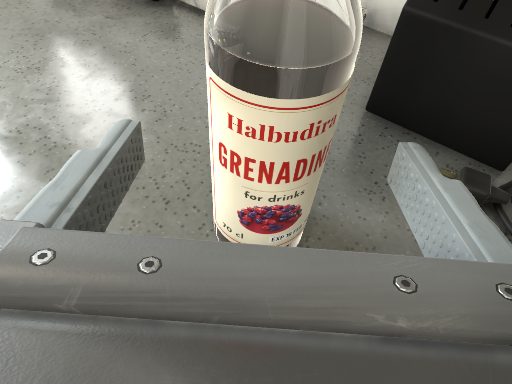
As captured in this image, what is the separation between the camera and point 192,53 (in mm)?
448

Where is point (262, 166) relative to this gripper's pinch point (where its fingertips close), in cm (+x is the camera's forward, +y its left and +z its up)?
(2.6, 0.2, -0.5)

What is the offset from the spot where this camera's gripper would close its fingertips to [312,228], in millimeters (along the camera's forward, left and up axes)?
(139, -41, -48)

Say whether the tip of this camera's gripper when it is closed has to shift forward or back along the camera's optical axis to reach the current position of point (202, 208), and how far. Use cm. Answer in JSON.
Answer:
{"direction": "forward", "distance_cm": 14.4}

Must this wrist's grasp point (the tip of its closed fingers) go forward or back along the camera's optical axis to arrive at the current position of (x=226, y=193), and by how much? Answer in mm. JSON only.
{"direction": "forward", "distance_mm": 59}

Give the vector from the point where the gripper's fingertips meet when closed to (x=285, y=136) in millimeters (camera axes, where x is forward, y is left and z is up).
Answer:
(9, -8, 8)

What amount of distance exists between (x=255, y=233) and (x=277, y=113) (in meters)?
0.101

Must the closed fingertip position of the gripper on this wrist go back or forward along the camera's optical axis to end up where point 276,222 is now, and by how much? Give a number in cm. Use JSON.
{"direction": "forward", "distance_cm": 6.8}

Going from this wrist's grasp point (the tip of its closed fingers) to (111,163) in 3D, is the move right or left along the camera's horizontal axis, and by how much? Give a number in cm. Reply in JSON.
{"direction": "left", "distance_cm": 5.6}

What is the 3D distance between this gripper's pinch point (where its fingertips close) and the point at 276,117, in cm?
1.5

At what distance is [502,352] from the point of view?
0.061 m

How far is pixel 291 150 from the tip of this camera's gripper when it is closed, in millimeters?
21

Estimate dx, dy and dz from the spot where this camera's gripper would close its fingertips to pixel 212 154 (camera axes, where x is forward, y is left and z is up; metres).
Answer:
(0.050, 0.031, 0.004)

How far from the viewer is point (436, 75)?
1.088ft

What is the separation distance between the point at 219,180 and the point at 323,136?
0.069 meters

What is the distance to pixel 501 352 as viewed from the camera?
0.200 feet

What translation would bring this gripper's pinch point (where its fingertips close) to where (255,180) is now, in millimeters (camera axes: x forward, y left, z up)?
(36, 6, -12)

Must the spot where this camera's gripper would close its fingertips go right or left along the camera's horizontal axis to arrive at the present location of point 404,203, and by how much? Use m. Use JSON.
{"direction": "right", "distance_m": 0.054}

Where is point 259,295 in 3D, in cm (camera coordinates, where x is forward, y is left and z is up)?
(6.7, -0.1, -1.9)

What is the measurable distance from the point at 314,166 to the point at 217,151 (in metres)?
0.054
